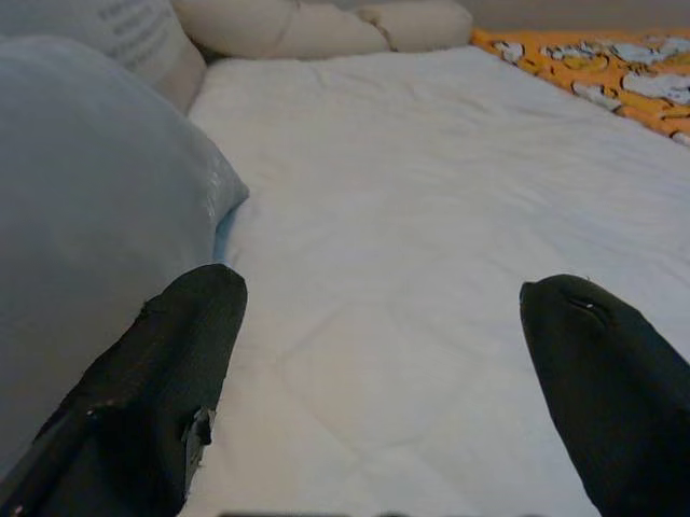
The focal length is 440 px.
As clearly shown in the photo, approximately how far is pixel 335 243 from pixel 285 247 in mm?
50

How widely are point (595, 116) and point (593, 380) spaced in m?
0.80

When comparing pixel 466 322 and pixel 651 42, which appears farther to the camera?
pixel 651 42

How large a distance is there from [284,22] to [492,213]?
0.79m

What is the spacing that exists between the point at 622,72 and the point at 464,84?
1.103 ft

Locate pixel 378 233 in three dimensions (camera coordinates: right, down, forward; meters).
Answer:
(0.030, -0.026, 0.456)

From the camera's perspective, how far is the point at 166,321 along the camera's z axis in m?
0.07

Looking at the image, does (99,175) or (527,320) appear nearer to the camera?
(527,320)

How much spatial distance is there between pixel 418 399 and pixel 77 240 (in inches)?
9.00

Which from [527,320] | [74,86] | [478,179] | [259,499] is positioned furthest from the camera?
[478,179]

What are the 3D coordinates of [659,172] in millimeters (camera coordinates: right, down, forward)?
(401, -111, 565)

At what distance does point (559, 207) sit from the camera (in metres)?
0.50

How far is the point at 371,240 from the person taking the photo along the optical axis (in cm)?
44.5

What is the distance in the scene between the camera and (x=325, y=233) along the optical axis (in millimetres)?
455

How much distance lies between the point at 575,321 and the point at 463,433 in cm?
22.4

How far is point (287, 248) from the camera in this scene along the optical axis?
432 mm

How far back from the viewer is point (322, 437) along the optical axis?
273 millimetres

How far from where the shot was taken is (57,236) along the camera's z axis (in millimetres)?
225

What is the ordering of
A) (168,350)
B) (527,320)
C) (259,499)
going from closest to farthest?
(168,350) < (527,320) < (259,499)

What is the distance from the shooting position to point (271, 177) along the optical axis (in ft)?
1.82

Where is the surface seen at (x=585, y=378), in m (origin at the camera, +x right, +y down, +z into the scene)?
(0.041, 0.021, 0.076)

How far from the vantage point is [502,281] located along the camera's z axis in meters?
0.40

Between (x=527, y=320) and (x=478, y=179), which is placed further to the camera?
(x=478, y=179)
